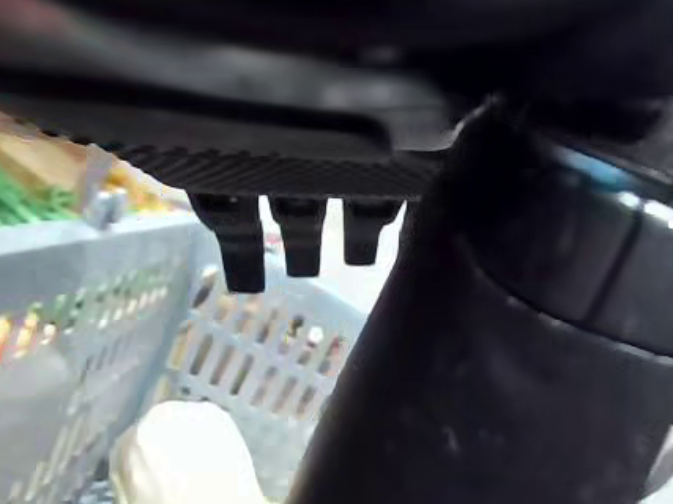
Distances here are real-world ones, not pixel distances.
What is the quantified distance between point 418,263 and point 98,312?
20.3 centimetres

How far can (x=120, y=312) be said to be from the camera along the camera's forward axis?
0.248 m

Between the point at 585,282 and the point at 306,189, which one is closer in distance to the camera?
the point at 585,282

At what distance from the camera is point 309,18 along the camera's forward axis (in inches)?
2.08

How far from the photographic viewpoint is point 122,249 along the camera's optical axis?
0.728ft

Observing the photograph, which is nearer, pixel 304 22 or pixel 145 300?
pixel 304 22

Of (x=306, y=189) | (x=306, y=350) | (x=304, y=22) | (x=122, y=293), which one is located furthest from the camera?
(x=306, y=350)

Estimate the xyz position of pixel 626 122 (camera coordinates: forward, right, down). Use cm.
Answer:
(6.3, 3.8, -1.7)

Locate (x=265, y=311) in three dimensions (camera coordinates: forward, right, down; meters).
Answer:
(0.343, -0.052, 0.044)

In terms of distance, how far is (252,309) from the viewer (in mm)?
342

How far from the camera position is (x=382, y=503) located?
5.9 centimetres

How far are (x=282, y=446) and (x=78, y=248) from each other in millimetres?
217

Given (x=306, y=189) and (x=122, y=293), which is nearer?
(x=306, y=189)

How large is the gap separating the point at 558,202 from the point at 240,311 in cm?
30.5

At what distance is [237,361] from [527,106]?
0.312m

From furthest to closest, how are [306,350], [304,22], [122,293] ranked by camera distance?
1. [306,350]
2. [122,293]
3. [304,22]

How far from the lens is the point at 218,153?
0.079 m

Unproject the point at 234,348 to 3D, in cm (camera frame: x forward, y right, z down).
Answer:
(34.2, -7.5, 7.2)

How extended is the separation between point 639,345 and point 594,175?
0.021 meters

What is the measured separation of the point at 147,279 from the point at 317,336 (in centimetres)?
13.0

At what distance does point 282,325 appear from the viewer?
0.343 m

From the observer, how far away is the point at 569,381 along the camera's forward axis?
2.08 inches

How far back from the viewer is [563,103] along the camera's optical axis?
6.3 cm
